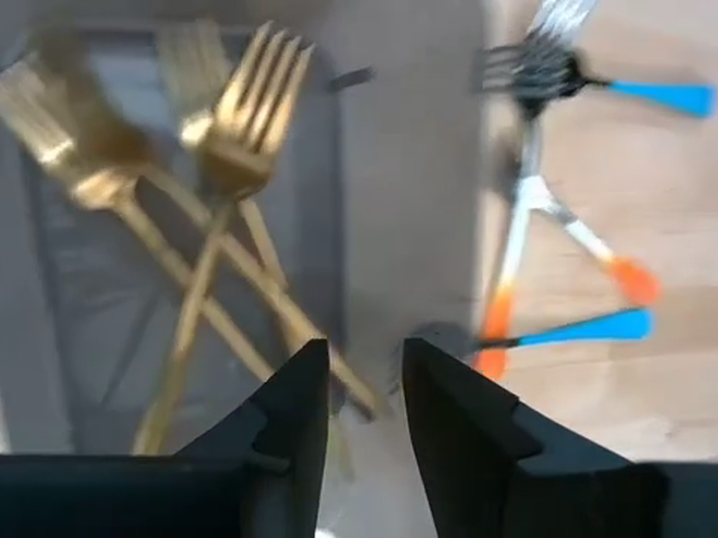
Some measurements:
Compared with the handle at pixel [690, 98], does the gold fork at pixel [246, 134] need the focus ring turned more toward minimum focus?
yes
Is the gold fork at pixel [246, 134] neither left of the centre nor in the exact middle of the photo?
no
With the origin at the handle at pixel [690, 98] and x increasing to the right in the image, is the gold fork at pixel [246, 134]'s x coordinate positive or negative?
negative
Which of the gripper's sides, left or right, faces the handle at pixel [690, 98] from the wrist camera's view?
right
